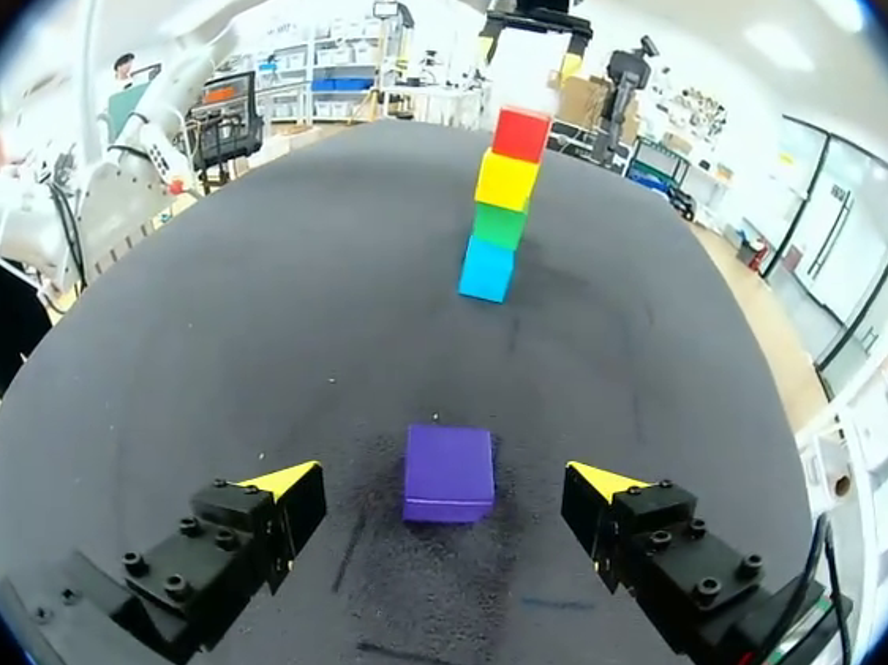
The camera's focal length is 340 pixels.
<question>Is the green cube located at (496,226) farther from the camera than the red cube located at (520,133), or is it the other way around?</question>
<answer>green cube</answer>
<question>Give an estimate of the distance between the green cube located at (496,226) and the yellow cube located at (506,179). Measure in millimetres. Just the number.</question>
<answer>31</answer>
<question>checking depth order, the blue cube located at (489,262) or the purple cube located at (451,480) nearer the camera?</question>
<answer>purple cube</answer>
